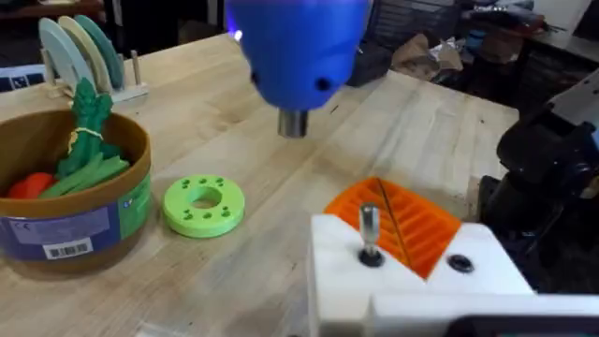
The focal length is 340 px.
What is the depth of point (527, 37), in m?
1.673
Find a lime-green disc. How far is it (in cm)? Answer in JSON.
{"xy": [204, 200], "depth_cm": 39.9}
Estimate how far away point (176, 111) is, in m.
0.561
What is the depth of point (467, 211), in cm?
46.8
